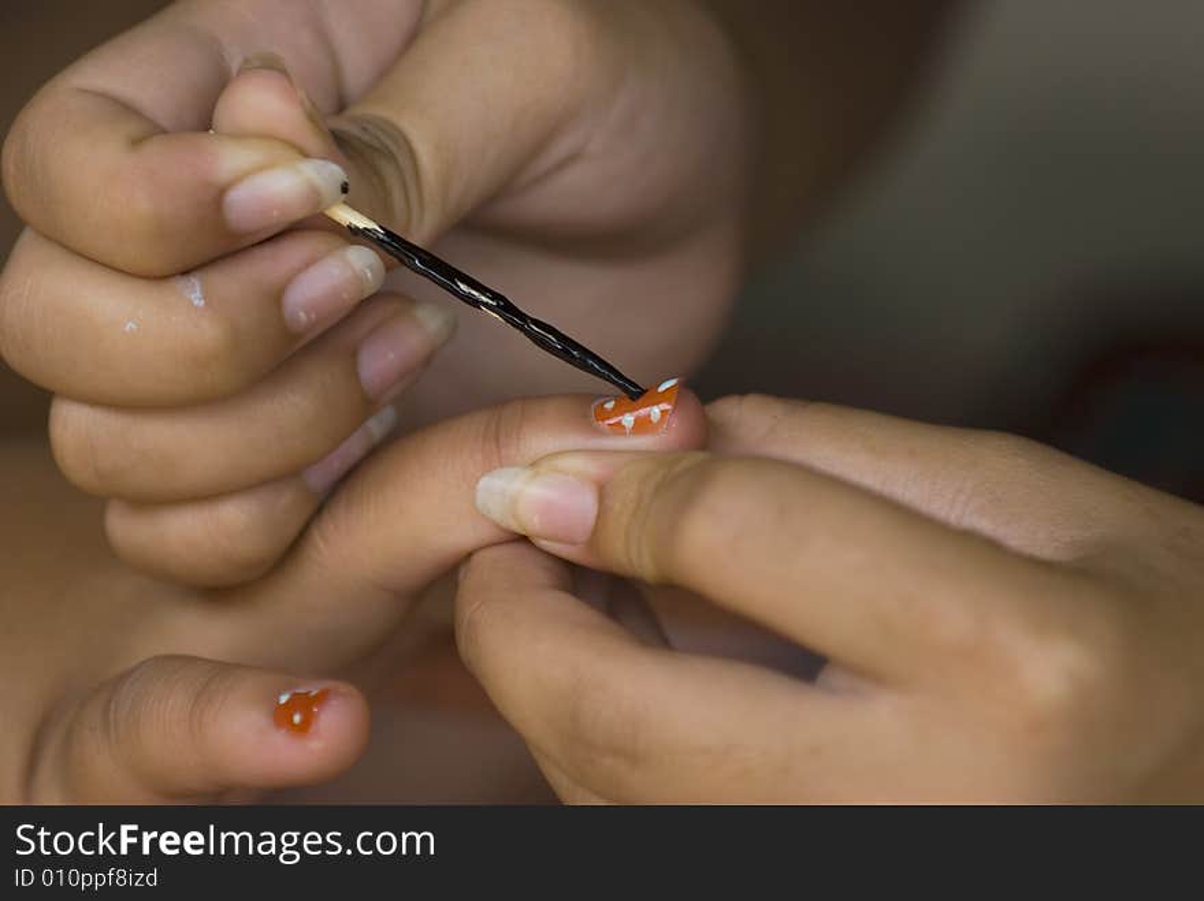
What's the grasp width for the nail art brush at x=480, y=297? Measure in mm. Answer: 3
